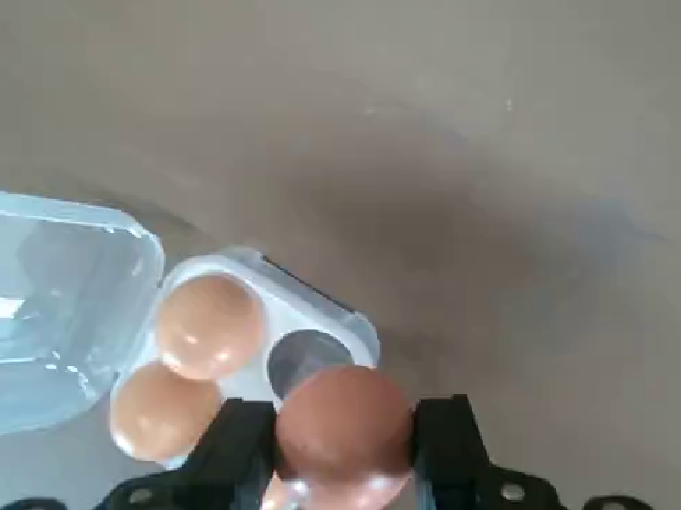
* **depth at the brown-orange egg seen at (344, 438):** 12.5 cm
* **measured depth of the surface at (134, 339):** 24.9 cm
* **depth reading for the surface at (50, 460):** 31.4 cm
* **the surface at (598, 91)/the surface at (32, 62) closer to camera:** the surface at (598, 91)
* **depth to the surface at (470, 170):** 23.5 cm
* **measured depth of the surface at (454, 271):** 24.6 cm
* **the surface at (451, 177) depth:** 23.7 cm
